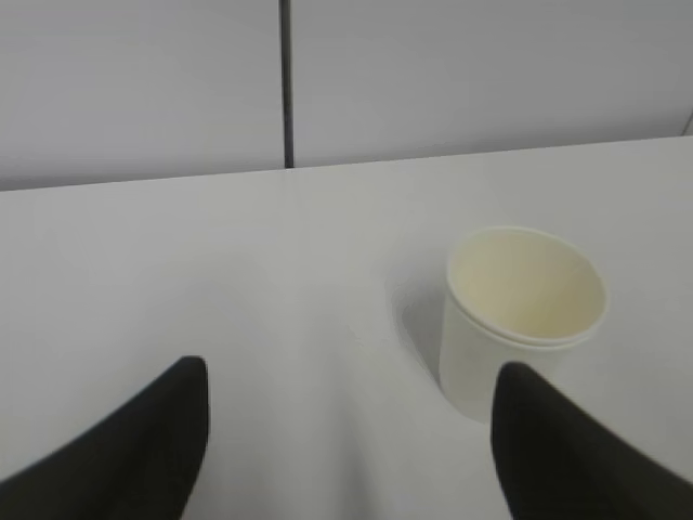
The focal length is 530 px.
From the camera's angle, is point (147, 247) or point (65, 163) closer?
point (147, 247)

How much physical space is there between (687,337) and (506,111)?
0.238m

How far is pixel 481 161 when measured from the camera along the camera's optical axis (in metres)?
0.467

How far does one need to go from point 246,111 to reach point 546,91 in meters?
0.260

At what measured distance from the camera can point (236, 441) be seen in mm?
268

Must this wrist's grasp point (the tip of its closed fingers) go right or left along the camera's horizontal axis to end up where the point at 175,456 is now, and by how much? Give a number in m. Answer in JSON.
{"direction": "left", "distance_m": 0.034}

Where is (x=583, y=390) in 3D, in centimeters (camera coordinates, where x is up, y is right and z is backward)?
(-8.2, 13.0, -29.6)

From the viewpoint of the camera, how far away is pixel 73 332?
315 mm

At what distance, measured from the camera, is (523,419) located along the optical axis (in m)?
0.103

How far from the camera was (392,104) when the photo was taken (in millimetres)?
442

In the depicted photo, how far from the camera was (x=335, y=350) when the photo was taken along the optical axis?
0.311 m

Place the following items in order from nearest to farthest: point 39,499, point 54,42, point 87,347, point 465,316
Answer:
point 39,499 < point 465,316 < point 87,347 < point 54,42

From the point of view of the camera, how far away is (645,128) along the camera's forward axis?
0.525 m

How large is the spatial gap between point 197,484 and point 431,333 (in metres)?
0.152

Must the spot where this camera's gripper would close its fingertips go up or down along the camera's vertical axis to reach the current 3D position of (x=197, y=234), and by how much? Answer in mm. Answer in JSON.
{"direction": "up", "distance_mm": 37}

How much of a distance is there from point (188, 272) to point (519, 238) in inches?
8.30

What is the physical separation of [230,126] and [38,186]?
0.163 meters

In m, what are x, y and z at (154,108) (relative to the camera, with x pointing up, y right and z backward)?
(0.101, -0.145, -0.404)

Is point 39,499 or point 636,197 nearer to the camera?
point 39,499

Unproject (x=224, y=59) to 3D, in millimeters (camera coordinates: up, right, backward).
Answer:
(132, -88, -387)

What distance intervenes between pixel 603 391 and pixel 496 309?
0.243 feet

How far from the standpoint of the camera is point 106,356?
0.303 m

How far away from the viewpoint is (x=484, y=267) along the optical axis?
0.907 ft

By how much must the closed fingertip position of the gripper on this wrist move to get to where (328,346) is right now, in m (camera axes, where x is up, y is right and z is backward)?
(-0.029, -0.013, -0.193)

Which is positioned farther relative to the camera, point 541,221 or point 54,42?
point 541,221

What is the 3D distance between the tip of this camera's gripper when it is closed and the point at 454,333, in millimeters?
139

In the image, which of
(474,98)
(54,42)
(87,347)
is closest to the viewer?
(87,347)
